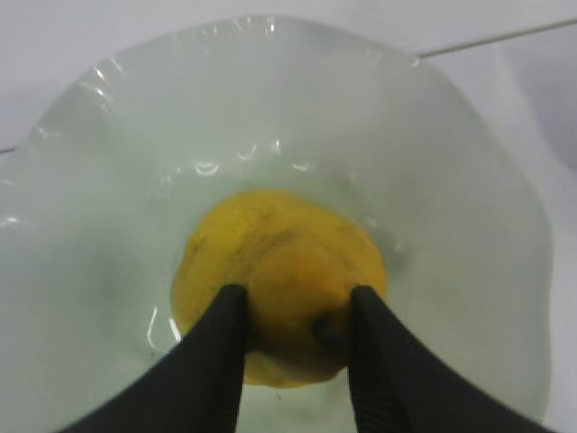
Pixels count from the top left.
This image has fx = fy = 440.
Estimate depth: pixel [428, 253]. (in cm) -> 21.5 centimetres.
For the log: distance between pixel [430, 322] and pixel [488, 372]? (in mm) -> 33 millimetres.
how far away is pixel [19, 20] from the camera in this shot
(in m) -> 0.264 metres.
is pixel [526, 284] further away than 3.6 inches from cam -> Yes.
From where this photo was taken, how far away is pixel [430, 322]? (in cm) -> 20.9 centimetres.
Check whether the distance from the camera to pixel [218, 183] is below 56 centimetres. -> Yes.
